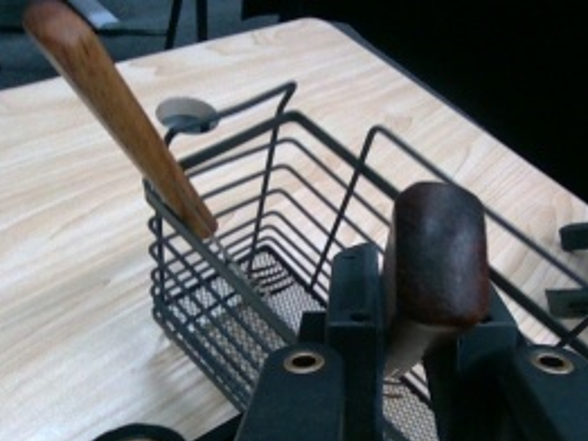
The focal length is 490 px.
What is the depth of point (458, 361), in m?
0.08
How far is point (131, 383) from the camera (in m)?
0.25
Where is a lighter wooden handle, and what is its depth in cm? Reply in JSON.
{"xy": [66, 39], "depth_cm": 10.1}
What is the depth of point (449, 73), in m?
1.23
